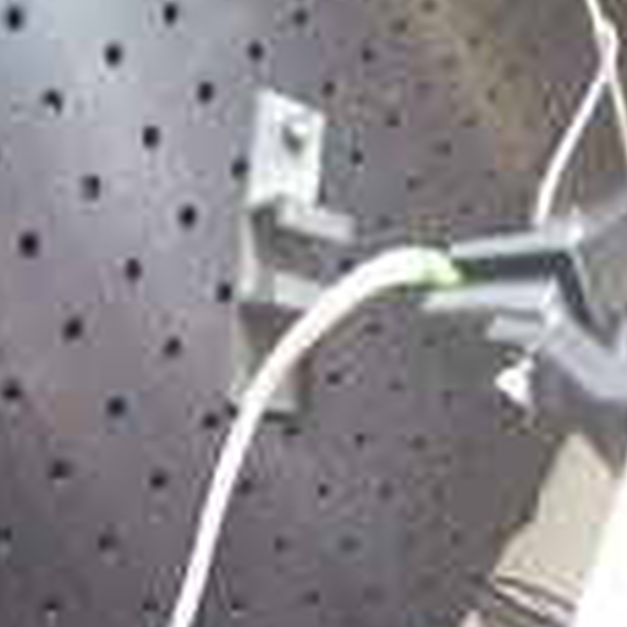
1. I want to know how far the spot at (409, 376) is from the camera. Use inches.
10in
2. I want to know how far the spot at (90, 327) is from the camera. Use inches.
7in
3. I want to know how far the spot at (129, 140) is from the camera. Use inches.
7in
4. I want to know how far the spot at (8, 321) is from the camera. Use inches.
6in
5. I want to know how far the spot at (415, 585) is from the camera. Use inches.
10in
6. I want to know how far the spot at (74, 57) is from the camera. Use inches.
7in
